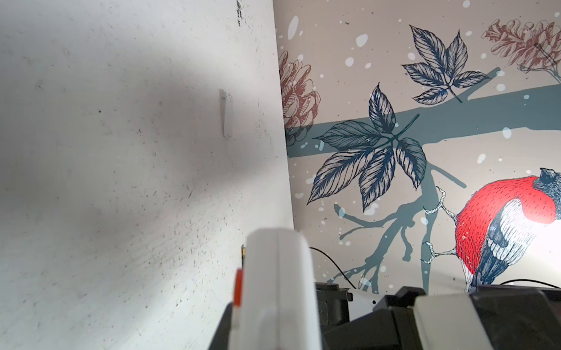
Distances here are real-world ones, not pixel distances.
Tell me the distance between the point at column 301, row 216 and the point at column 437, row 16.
0.619 m
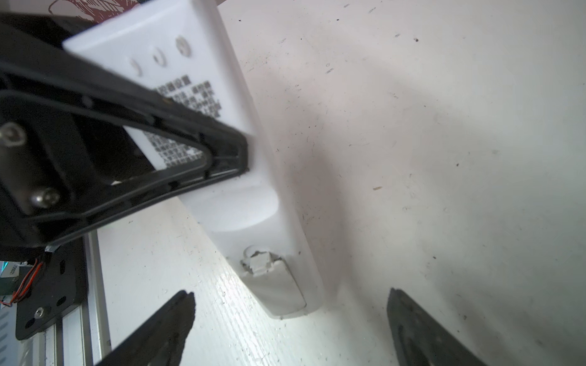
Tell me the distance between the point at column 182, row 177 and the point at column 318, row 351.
0.161 m
